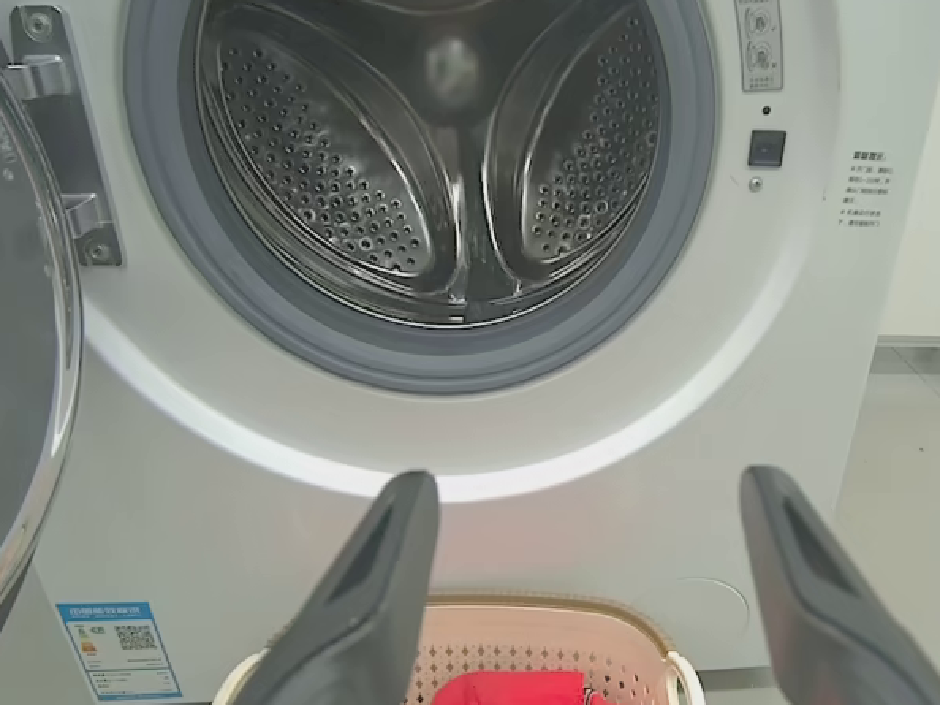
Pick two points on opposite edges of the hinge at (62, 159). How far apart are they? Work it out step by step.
Real span ≈ 13.5 cm
Edge pixels: (25, 6), (89, 265)
Span in pixels = sqrt((89 - 25)^2 + (265 - 6)^2) = 267 px
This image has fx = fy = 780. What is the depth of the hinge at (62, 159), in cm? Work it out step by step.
Depth = focal length * real span / span in pixels = 780 * 13.5 / 267 = 39.4 cm
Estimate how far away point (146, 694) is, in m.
0.607
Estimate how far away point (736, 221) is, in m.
0.470
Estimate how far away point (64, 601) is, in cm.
55.0
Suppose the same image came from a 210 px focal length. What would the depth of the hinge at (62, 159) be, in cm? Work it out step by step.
Depth = focal length * real span / span in pixels = 210 * 13.5 / 267 = 10.6 cm
